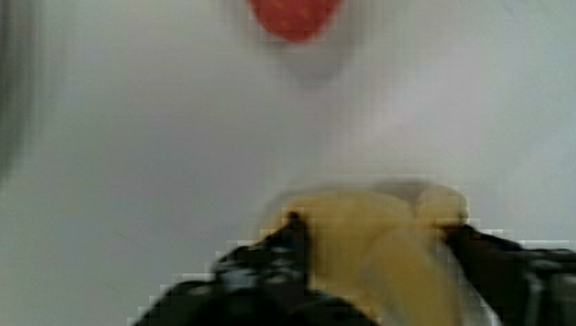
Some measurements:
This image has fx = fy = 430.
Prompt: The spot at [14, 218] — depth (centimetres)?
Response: The depth is 18 centimetres.

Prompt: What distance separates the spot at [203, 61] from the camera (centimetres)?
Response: Maybe 17 centimetres.

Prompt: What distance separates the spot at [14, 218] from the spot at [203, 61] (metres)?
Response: I'd say 0.10 metres.

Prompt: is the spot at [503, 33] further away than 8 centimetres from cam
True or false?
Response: True

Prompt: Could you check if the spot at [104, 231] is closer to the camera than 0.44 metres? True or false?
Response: True

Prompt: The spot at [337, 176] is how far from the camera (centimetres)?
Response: I'd say 17 centimetres.

